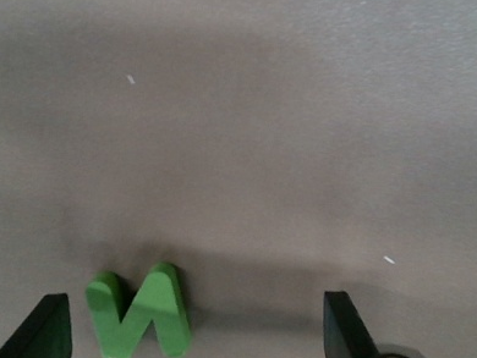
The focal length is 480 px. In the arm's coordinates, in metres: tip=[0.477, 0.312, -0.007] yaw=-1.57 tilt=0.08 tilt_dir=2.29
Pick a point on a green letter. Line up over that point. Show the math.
Green letter: pixel (158, 302)
Where the gripper would land: (196, 304)
Gap right in the picture ≈ -0.011 m
Gap up in the picture ≈ 0.006 m
Picture right, in the arm's axes = (cos(yaw), sin(yaw)) = (cos(-1.57), sin(-1.57)) = (0.001, -1.000)
Picture up, in the arm's axes = (-sin(yaw), cos(yaw)) = (1.000, 0.001)
Move = gap right × picture right + gap up × picture up = -0.011 × (0.001, -1.000) + 0.006 × (1.000, 0.001) = (0.006, 0.011) m
New position = tip + move = (0.477, 0.312) + (0.006, 0.011) = (0.483, 0.323) m
Length of the move = √(0.006² + 0.011²) = 0.013 m
Lined up before moving (within 0.02 m)? 0.013 < 0.02, so yes
